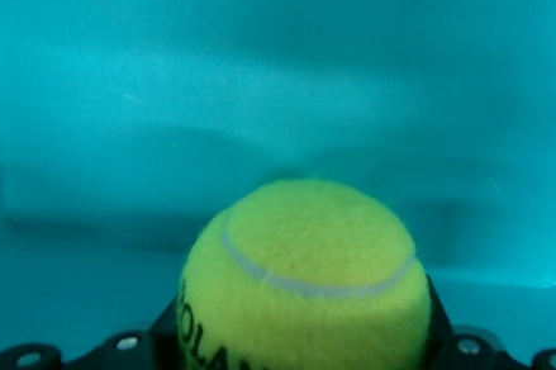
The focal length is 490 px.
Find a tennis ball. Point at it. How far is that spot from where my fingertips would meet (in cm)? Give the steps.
Where the fingertips would meet: pixel (315, 297), depth ≈ 16.4 cm
Tennis ball: pixel (303, 309), depth ≈ 10.6 cm
Ahead = object depth - fingertip depth = 10.6 - 16.4 = -5.8 cm
Right of the fingertips ≈ 0.1 cm
Down from the fingertips ≈ -1.8 cm
Total distance = √(ahead² + right² + down²) = √((-5.8)² + 0.1² + (-1.8)²) = 6.1 cm
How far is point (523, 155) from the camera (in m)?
0.179
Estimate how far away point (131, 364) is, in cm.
10.5
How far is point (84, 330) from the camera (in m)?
0.153
